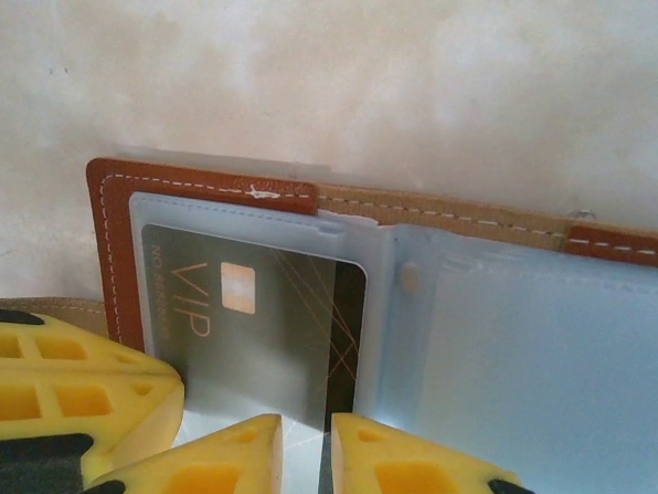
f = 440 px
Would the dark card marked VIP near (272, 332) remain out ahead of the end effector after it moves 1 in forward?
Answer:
No.
